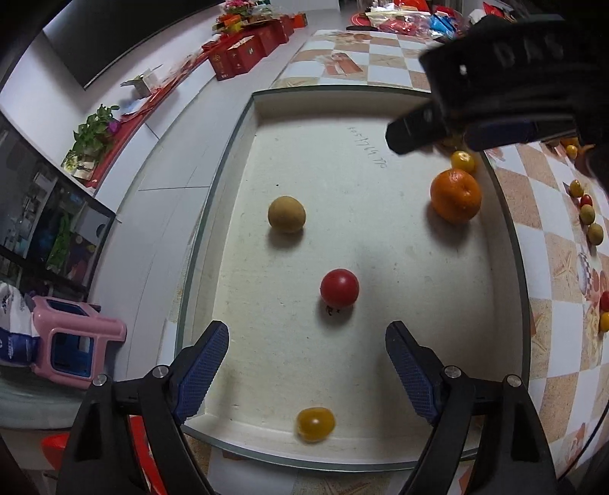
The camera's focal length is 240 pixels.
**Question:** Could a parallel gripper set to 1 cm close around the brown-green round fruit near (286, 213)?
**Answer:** no

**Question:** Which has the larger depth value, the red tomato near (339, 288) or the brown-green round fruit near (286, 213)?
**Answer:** the brown-green round fruit

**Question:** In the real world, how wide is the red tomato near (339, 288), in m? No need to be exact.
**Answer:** 0.02 m

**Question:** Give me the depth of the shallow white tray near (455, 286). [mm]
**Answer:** 136 mm

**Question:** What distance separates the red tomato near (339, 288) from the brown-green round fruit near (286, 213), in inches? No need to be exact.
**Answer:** 2 in

